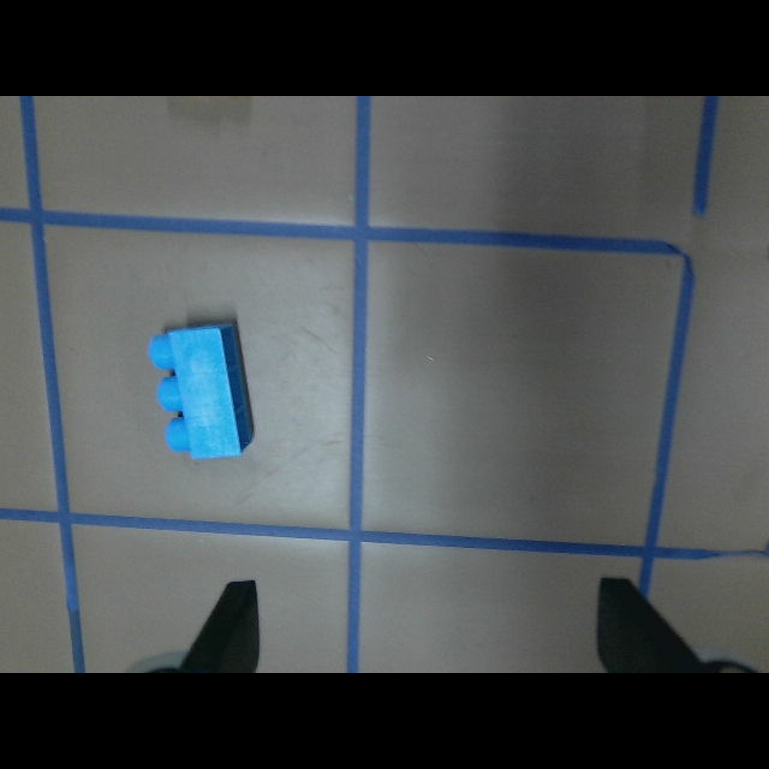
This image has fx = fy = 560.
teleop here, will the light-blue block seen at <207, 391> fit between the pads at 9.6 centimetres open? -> Yes.
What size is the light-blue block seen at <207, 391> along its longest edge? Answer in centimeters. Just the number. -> 10.0
